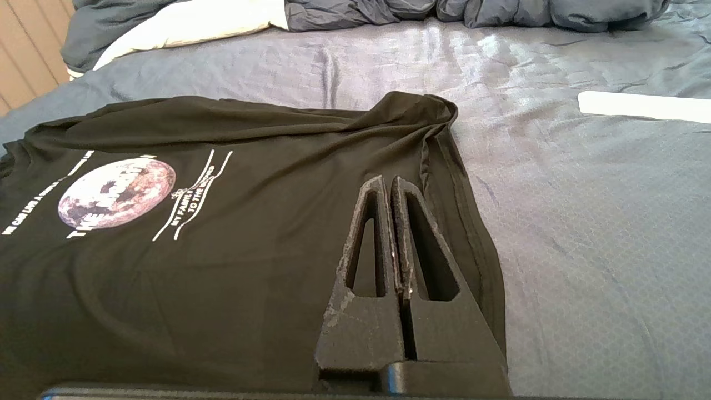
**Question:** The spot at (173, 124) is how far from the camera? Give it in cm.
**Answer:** 44.4

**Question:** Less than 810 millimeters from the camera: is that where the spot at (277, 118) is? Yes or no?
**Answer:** yes

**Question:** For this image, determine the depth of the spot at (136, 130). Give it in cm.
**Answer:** 44.6

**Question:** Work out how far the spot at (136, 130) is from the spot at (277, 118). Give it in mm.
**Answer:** 174

